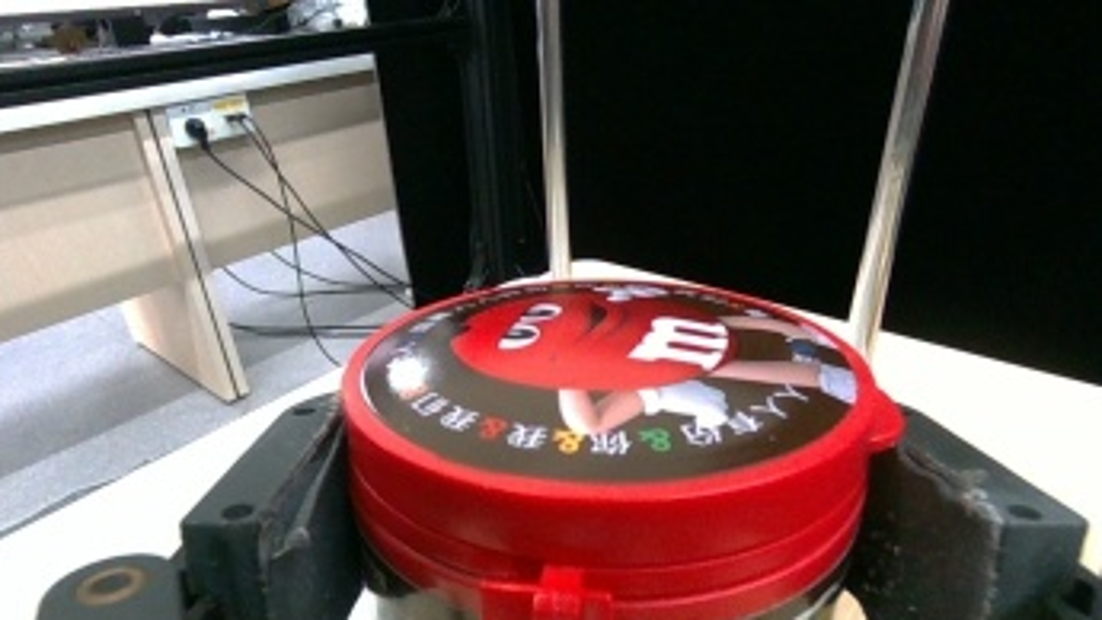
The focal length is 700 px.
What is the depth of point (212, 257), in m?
1.42
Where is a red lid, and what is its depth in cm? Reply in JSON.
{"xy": [618, 433], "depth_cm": 7.2}
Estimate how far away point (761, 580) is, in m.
0.07
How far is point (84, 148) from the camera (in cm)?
120.6
